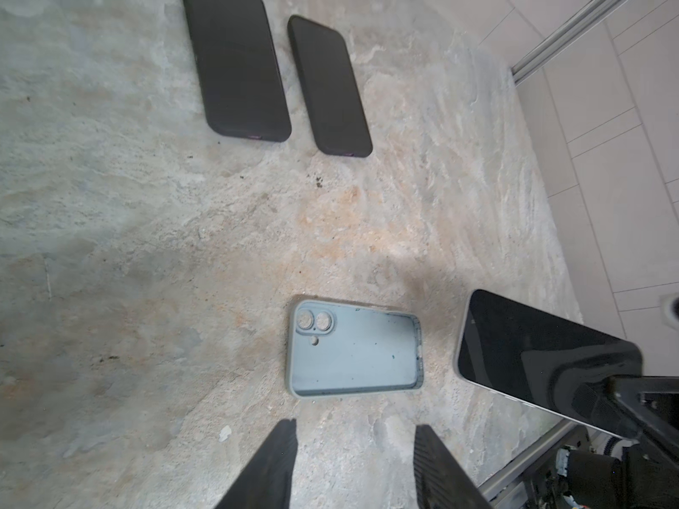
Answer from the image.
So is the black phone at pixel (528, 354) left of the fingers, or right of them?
right
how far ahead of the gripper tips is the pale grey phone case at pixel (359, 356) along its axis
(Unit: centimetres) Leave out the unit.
14.6
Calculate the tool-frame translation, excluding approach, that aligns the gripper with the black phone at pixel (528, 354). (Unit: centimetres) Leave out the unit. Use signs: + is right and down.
+14.1, +6.9
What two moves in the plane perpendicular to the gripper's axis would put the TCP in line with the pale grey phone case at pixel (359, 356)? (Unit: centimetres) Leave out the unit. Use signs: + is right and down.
+0.6, +10.0
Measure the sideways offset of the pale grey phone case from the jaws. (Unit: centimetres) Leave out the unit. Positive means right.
+0.6
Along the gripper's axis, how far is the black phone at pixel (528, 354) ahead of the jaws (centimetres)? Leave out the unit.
11.1
